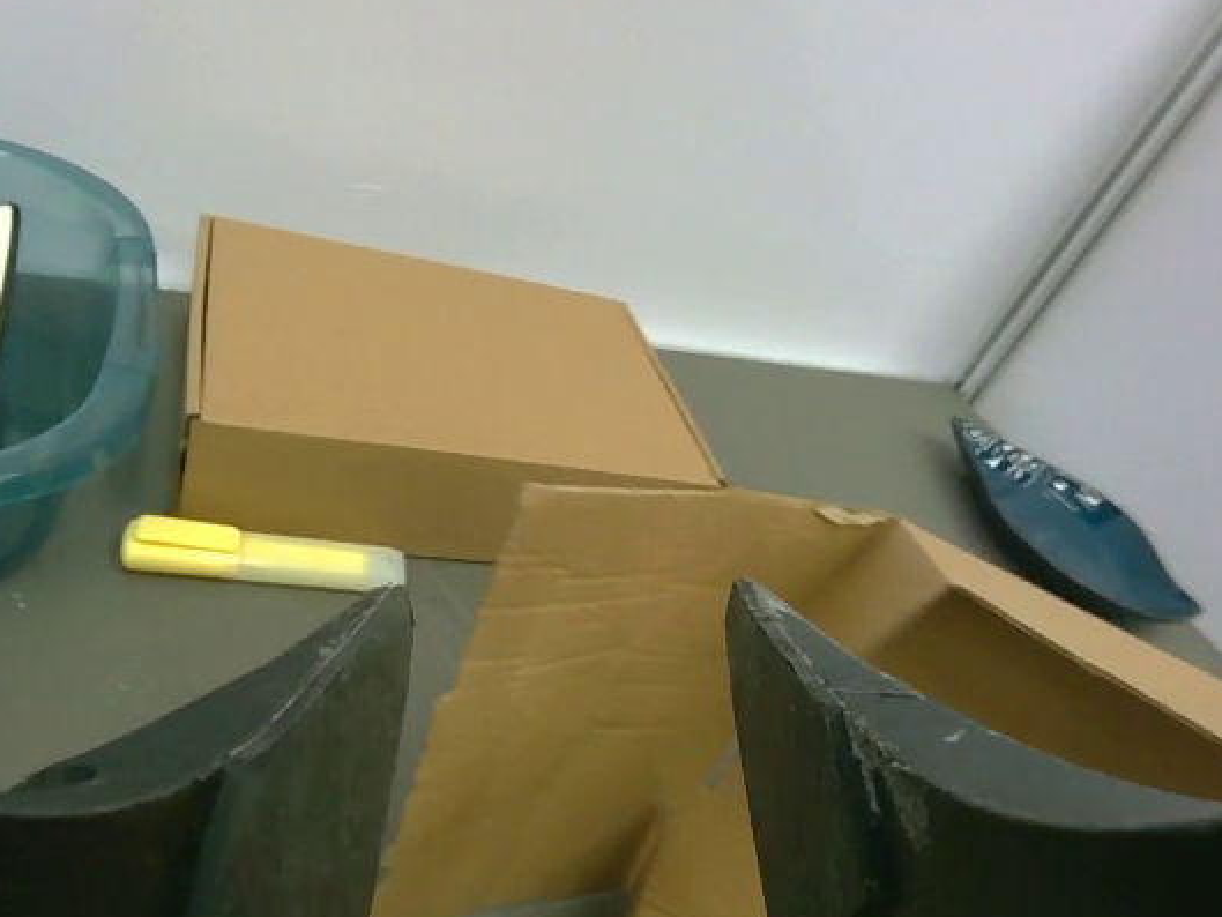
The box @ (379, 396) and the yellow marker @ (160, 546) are 11.6 centimeters apart.
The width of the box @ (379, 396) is 26.1 centimeters.
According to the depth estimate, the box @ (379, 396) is 42.1 centimeters from the camera.
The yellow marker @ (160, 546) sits 37.1 centimeters from the camera.
